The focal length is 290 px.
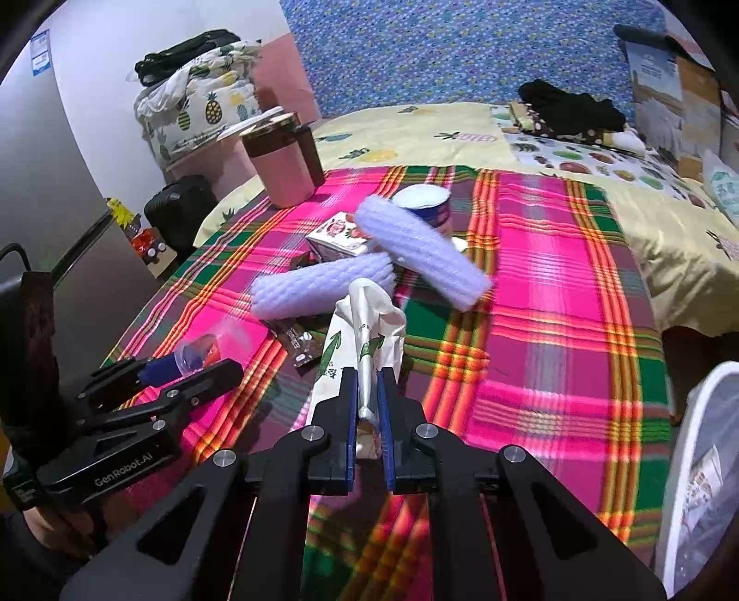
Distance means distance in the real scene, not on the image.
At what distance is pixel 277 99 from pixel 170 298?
1.497 metres

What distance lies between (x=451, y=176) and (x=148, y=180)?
136.1 cm

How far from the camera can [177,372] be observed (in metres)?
0.159

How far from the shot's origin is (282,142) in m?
0.326

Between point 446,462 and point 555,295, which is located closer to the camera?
point 446,462

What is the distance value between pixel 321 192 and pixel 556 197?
0.340 meters

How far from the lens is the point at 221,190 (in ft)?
3.259

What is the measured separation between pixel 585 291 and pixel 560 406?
0.350ft

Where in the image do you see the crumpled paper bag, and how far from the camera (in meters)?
(365, 333), 0.125 meters

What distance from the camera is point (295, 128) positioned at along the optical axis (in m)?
0.308

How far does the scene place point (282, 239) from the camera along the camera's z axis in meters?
0.336

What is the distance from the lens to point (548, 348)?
0.531 ft

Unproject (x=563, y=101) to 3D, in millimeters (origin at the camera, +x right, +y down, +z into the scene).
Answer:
(670, -681, 572)

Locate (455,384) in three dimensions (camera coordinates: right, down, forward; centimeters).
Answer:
(5.8, 4.8, 16.6)

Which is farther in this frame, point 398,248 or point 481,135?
point 481,135

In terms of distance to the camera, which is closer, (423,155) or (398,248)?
(398,248)

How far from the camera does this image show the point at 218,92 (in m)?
0.723

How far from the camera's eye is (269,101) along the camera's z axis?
1.252 meters
